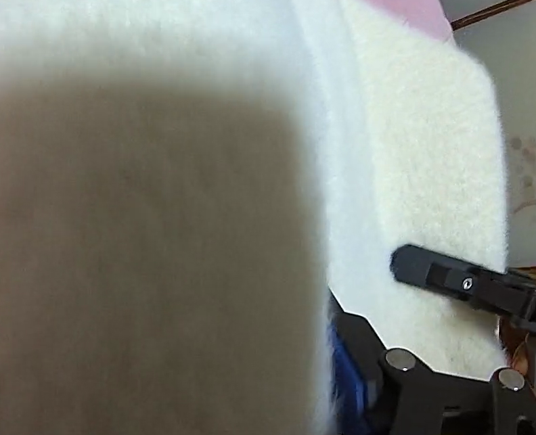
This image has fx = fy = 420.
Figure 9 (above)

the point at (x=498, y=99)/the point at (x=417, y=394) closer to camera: The point at (x=417, y=394)
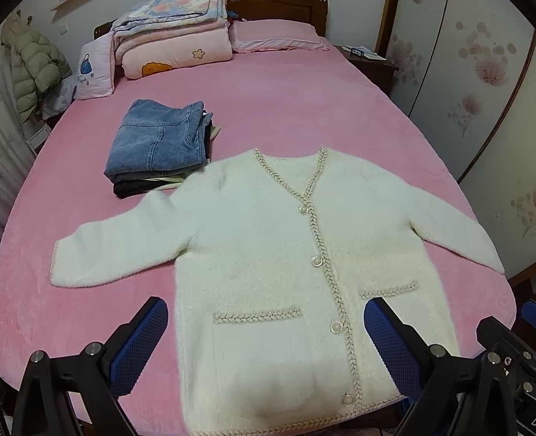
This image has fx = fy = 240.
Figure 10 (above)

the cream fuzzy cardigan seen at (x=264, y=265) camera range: 43.9cm
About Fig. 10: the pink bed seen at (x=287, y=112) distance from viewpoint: 76.9cm
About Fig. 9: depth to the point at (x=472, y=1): 98.0cm
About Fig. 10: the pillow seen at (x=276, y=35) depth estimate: 119.9cm
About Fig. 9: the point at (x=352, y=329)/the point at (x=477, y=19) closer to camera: The point at (x=352, y=329)
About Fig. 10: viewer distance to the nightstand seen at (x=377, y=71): 144.2cm
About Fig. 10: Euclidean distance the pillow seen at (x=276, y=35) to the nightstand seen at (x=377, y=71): 83.7cm
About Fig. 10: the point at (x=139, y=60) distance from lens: 94.2cm
